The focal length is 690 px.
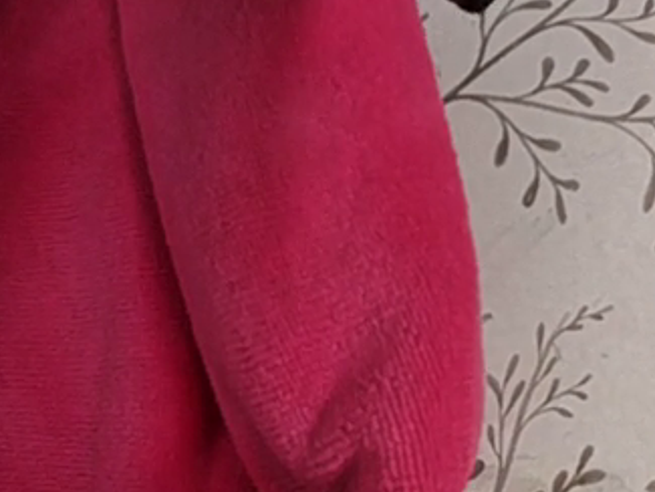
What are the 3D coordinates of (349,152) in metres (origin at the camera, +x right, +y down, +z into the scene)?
(0.003, -0.013, 0.094)

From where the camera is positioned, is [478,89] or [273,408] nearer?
[273,408]

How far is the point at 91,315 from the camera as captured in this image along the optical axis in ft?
0.398

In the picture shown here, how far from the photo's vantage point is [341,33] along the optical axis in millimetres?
98

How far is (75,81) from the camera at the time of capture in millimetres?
129

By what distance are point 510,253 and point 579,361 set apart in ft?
0.090

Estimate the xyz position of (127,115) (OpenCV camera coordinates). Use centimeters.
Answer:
(-3.8, -2.4, 12.6)

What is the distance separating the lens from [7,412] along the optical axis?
0.117 meters

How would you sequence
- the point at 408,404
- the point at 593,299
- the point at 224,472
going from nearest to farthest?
1. the point at 408,404
2. the point at 224,472
3. the point at 593,299

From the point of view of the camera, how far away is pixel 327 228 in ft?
0.301

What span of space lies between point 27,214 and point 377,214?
0.073m

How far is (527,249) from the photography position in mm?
141

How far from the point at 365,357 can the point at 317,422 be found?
1.1cm

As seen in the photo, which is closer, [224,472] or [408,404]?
[408,404]

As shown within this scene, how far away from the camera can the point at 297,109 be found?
9.6cm

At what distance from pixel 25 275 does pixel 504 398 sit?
0.317 feet

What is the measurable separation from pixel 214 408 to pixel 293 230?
0.041 metres

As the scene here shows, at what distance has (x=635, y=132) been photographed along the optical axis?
14.8 cm

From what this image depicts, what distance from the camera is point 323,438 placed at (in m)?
0.086

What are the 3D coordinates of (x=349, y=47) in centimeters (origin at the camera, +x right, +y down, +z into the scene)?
(0.3, -2.9, 9.8)

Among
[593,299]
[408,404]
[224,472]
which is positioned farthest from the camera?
[593,299]

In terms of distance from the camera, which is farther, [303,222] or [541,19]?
[541,19]

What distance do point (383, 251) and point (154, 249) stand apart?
5.0 cm
